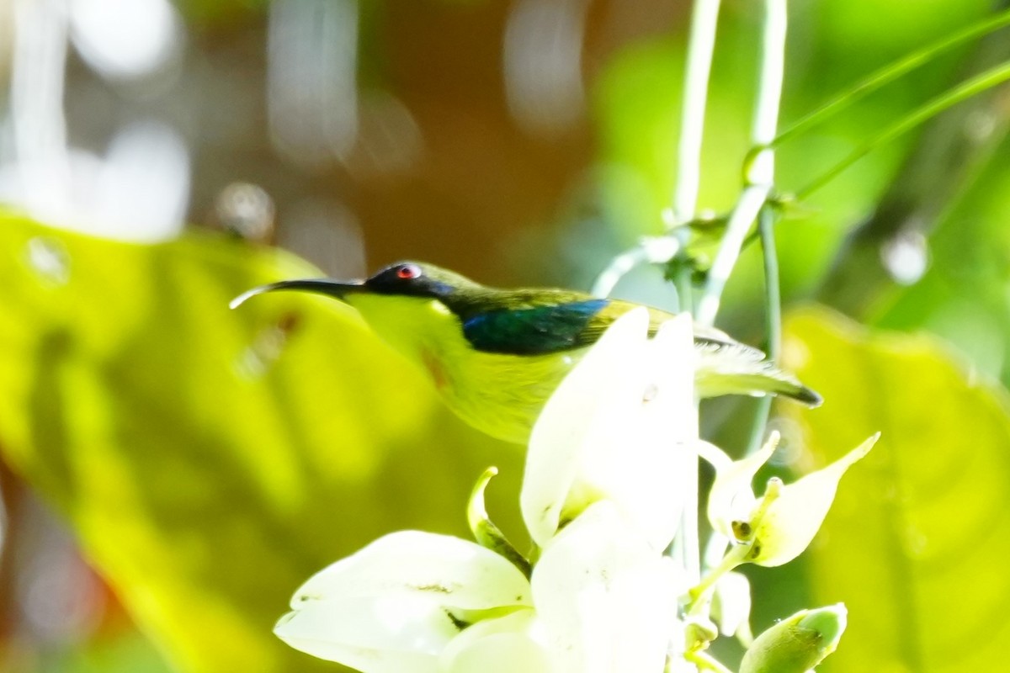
the bird range from camera	292 millimetres
distant one of the spot at pixel (514, 421), the spot at pixel (40, 330)	the spot at pixel (40, 330)
the thin green stem at (769, 318) distance to camera	275 millimetres
distance camera to the spot at pixel (165, 272)	385 millimetres
the spot at pixel (61, 298) range from camera	389 millimetres
est. distance the thin green stem at (769, 318) to the bird at (518, 342)	47 millimetres
line length the spot at pixel (40, 330) to the spot at pixel (165, 272)	36 millimetres
